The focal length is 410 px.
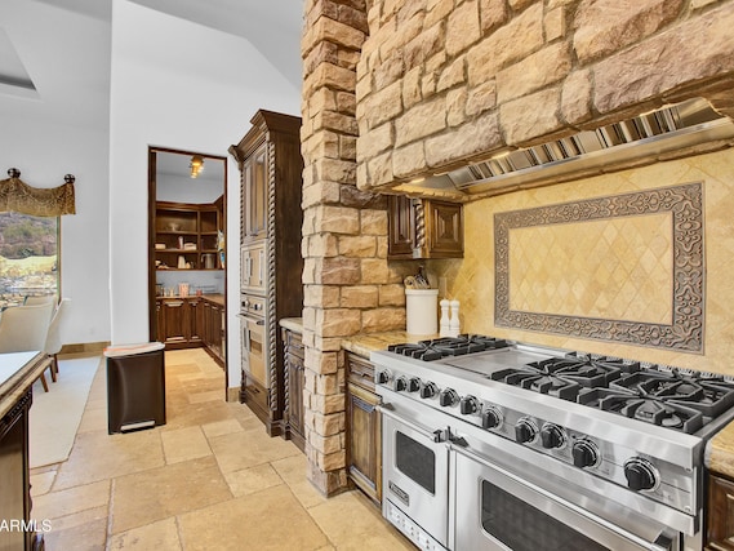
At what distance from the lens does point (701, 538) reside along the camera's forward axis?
0.95 meters

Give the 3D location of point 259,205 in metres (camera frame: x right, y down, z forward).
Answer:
(-0.92, -0.60, 3.54)

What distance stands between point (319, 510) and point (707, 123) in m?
2.45

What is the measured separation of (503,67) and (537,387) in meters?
1.10

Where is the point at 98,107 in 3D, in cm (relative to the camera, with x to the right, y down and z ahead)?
(-370, -231, 570)

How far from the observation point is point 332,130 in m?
2.41

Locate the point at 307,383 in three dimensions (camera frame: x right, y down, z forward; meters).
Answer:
(-0.37, 0.69, 2.61)

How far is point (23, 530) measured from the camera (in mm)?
1641

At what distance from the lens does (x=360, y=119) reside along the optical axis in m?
2.21

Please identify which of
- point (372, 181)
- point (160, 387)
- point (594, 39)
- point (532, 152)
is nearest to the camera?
point (594, 39)

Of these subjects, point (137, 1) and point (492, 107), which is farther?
point (137, 1)

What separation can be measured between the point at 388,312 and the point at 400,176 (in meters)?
0.97

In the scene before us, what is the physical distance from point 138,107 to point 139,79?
253mm

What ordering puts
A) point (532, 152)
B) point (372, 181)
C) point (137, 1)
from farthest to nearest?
point (137, 1)
point (372, 181)
point (532, 152)

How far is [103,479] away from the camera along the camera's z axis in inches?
103

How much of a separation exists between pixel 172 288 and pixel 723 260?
24.9 ft

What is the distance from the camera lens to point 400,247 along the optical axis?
2.52 meters

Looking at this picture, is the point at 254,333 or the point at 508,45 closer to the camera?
the point at 508,45

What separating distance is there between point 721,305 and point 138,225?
4.41m

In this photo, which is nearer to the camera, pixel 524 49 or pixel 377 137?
pixel 524 49

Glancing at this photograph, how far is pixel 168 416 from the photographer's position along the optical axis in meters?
3.74

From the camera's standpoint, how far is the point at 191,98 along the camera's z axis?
411 centimetres

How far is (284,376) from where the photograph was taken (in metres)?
3.30
